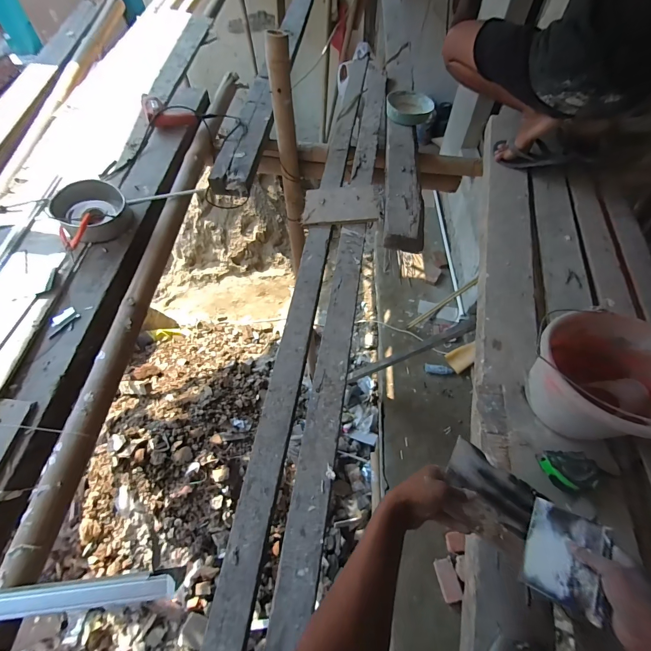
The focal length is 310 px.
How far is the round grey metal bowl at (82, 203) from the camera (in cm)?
90.2
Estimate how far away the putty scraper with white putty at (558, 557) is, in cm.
43.8
